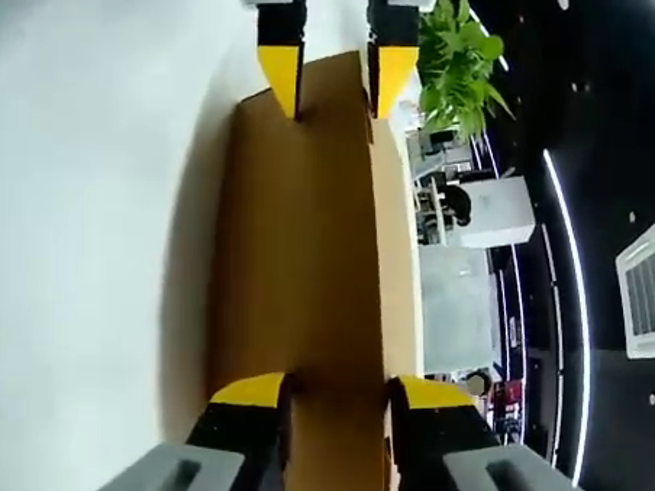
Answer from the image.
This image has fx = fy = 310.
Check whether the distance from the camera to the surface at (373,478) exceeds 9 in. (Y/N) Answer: N
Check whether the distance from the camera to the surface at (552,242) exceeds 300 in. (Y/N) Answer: N
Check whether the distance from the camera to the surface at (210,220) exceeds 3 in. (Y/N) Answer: Y
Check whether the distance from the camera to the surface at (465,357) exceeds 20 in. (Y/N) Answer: Y
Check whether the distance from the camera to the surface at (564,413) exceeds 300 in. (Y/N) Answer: N
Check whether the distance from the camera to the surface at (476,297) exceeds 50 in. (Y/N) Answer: N
